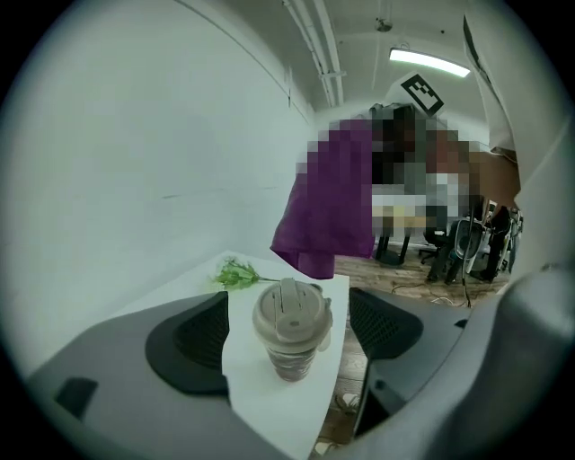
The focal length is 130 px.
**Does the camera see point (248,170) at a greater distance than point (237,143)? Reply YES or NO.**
YES

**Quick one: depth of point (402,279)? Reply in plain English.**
The depth is 120.6 cm.

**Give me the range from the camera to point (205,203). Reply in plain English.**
It's about 58.3 cm away.

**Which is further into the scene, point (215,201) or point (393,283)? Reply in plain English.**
The farther one is point (393,283).

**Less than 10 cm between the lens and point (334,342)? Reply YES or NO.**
NO

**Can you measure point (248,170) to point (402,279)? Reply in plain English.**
Straight line: 187.1 cm.

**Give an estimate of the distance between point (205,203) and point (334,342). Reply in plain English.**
Estimated: 70.8 cm.

